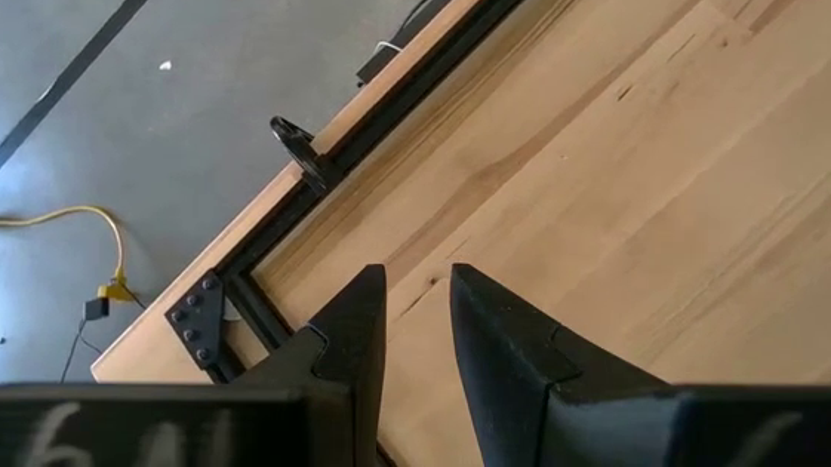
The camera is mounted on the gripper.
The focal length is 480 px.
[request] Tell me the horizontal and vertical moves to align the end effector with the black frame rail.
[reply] 17 centimeters to the left and 17 centimeters down, then it's aligned.
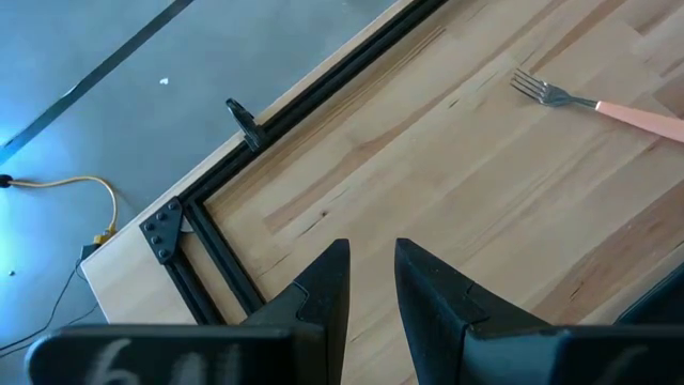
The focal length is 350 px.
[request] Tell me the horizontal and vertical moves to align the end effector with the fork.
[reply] 22 centimeters to the right and 3 centimeters up, then it's aligned.
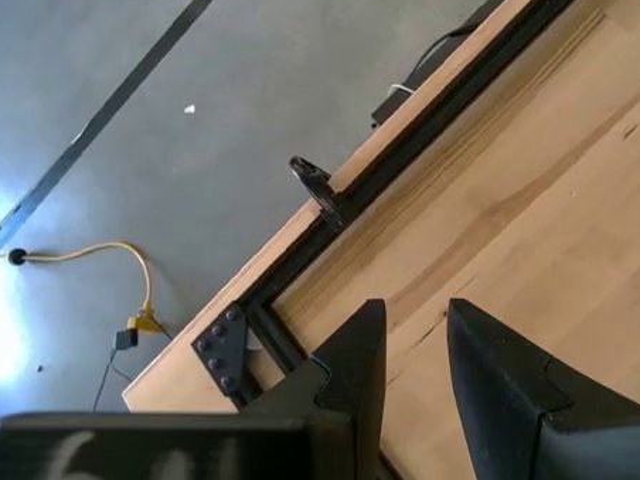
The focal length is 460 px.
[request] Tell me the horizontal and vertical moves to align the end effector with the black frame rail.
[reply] 13 centimeters to the right and 11 centimeters up, then it's aligned.
